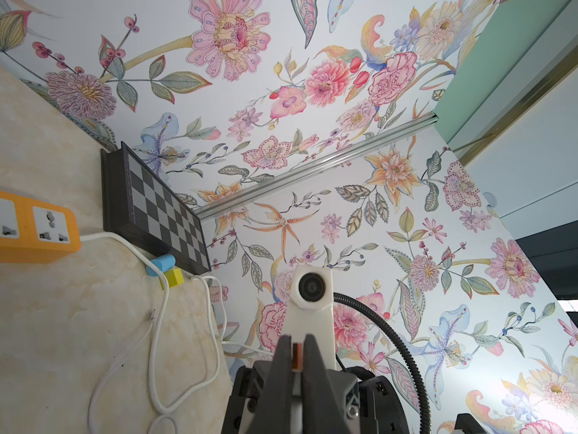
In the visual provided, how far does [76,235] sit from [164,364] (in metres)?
0.234

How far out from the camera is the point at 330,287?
190 millimetres

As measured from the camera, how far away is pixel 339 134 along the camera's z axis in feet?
2.574

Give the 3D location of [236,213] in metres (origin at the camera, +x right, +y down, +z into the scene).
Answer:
(-0.180, -0.013, 0.857)

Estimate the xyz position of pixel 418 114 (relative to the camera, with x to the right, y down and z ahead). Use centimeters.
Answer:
(48.2, -35.6, 87.8)

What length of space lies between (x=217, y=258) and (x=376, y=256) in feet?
1.701

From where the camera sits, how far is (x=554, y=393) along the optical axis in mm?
635

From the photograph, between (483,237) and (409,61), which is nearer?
(409,61)

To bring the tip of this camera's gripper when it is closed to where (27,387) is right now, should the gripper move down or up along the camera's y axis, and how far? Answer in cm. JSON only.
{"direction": "down", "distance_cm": 8.4}

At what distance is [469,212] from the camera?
2.630ft

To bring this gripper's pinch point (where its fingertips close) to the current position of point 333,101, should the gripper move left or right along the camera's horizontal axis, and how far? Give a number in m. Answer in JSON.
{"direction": "right", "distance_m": 0.117}

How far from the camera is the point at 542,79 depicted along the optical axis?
1.375 metres

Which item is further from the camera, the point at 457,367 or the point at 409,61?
the point at 457,367

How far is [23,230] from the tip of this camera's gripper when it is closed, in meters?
0.271

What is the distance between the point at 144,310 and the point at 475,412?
0.837 m

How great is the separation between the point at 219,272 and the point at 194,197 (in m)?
0.237

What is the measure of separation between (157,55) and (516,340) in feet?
3.508

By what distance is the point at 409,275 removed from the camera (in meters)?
0.752

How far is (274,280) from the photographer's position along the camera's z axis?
77.5 centimetres

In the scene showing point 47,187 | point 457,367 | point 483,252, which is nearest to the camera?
point 47,187

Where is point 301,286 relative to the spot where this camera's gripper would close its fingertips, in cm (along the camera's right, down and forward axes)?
(0.6, 0.3, 9.7)

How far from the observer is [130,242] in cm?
41.9

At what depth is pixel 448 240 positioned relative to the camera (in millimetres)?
778

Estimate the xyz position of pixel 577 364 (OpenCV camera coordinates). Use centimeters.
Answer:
(79.9, 38.1, 65.0)

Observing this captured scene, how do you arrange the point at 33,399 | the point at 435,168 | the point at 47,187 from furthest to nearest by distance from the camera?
the point at 435,168, the point at 47,187, the point at 33,399

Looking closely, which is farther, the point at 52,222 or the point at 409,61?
the point at 409,61

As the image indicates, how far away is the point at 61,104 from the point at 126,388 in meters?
0.406
